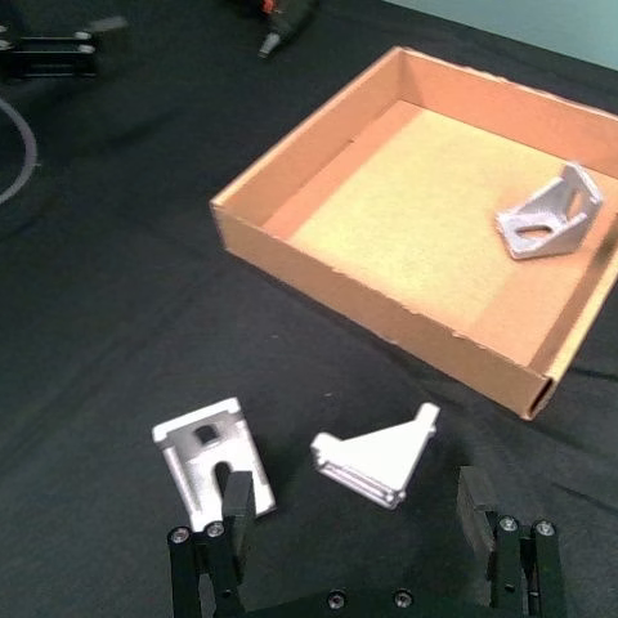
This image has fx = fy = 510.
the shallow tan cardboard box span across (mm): 203
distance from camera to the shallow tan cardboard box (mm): 259
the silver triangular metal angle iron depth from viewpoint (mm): 202
